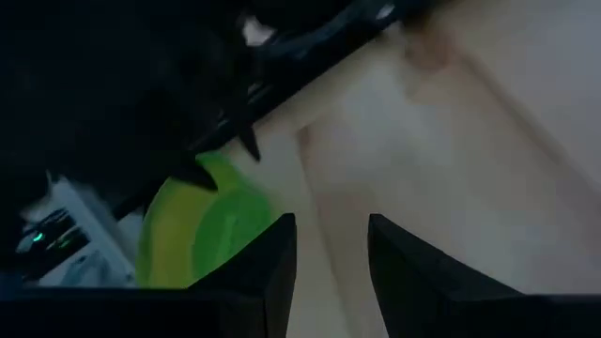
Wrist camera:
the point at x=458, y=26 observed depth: 18.8 centimetres
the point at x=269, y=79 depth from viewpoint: 25.4 centimetres
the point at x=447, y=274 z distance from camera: 6.1 centimetres
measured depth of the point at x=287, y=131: 24.3 centimetres
